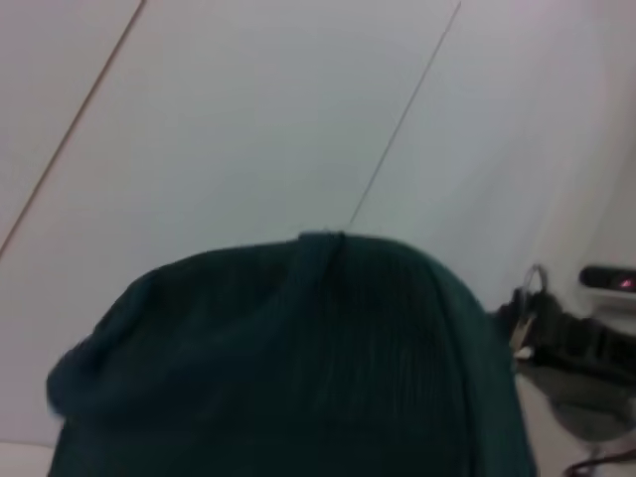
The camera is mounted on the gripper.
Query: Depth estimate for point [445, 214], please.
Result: Its depth is about 36.5in.
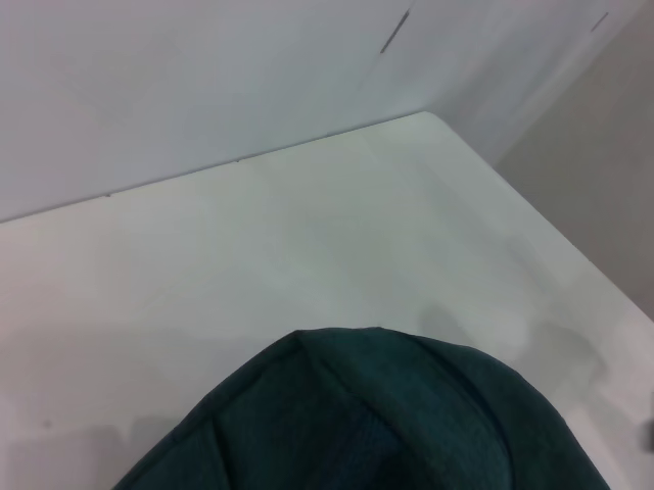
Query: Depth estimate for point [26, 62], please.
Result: Its depth is about 11.5in.
